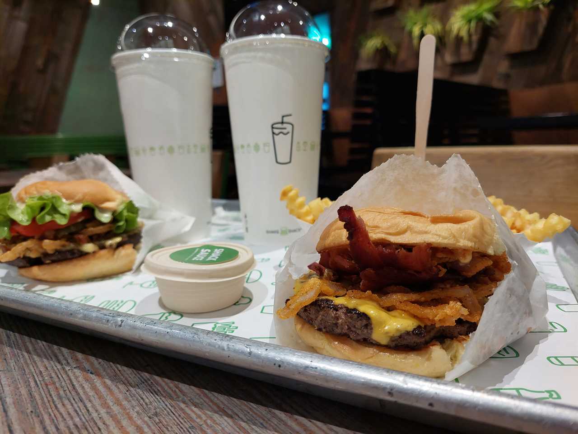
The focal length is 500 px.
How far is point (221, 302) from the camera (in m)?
0.336
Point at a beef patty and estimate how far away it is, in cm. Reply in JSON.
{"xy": [365, 328], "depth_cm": 24.5}
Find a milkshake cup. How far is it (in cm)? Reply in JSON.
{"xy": [168, 114], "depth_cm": 48.3}
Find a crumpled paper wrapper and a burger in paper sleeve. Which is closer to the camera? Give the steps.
Crumpled paper wrapper: pixel (431, 198), depth ≈ 29.2 cm
Burger in paper sleeve: pixel (409, 276), depth ≈ 25.6 cm
Comparison: 25.6 < 29.2
Closer: burger in paper sleeve
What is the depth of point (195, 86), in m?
0.490
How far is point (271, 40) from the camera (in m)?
0.440
